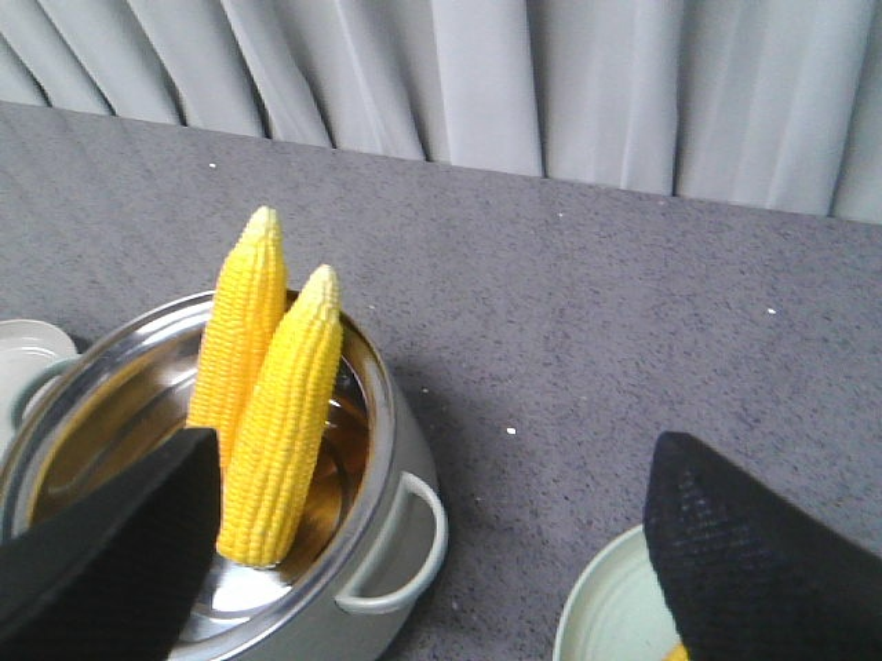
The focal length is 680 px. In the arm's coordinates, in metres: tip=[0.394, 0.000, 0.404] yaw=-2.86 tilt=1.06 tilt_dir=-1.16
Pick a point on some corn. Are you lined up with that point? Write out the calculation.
Corn: pixel (283, 423)
Spot straight below the gripper: below the image
Error right in the image ≈ -0.134 m
Error up in the image ≈ 0.145 m
Image right, in the arm's axes = (cos(yaw), sin(yaw)) = (cos(-2.86), sin(-2.86)) = (-0.961, -0.278)
Image up, in the arm's axes = (-sin(yaw), cos(yaw)) = (0.278, -0.961)
Move = error right × image right + error up × image up = -0.134 × (-0.961, -0.278) + 0.145 × (0.278, -0.961) = (0.169, -0.102) m
Target = tip + move = (0.394, 0.000) + (0.169, -0.102) = (0.563, -0.102) m
Distance to move = √(0.169² + (-0.102)²) = 0.197 m
Lined up (within 0.02 m)? 0.197 ≥ 0.02, so no
